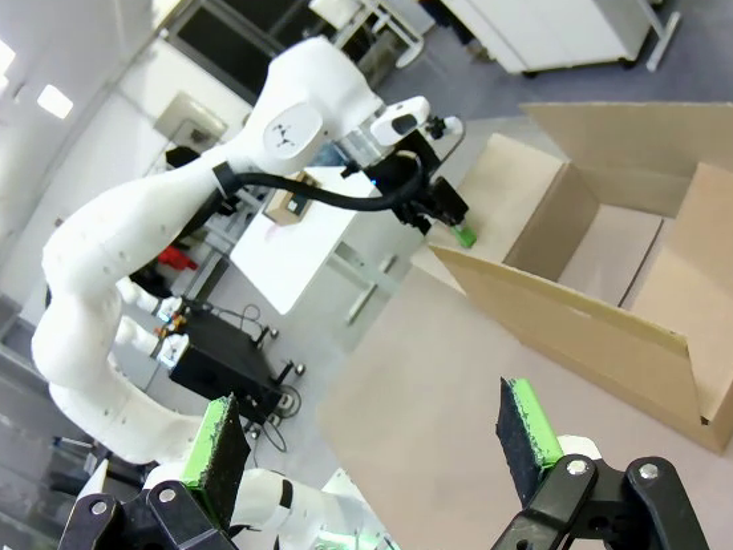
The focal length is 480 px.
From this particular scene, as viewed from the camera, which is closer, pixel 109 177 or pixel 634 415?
pixel 634 415

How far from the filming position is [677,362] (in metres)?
0.301

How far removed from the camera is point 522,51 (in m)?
2.520

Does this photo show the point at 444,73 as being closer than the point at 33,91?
No

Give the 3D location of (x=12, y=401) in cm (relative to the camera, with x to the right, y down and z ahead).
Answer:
(-329.1, 116.7, 354.8)

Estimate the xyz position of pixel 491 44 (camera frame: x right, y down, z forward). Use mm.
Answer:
(761, -1384, 2626)

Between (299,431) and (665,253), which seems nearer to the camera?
(665,253)

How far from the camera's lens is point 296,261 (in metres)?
1.672

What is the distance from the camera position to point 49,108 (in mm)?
3188

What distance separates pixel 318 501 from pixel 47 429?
415.2 centimetres

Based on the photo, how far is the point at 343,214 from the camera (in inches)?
62.28

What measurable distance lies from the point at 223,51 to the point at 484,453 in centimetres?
536.3

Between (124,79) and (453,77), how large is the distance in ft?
11.900

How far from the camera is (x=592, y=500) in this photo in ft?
0.292

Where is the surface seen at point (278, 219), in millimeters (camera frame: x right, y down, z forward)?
(-356, -224, 1931)

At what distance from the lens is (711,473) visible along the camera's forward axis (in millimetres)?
366

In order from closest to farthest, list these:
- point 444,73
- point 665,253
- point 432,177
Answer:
point 665,253
point 432,177
point 444,73

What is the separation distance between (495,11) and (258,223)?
1.704m

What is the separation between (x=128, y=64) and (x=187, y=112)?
918 millimetres

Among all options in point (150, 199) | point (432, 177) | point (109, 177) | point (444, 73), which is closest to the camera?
point (150, 199)

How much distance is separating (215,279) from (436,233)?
490.7 cm

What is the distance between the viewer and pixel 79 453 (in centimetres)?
333.9

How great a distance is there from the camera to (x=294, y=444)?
2469 millimetres
